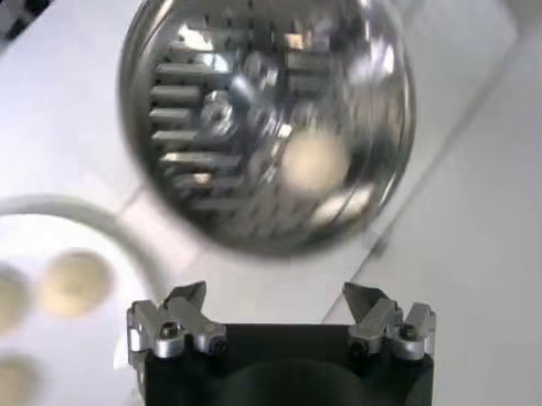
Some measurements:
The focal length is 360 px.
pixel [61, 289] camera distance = 480 millimeters.
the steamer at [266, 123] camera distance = 440 millimeters.
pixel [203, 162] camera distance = 425 millimeters.
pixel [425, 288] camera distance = 647 millimeters.
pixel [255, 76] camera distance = 423 millimeters.
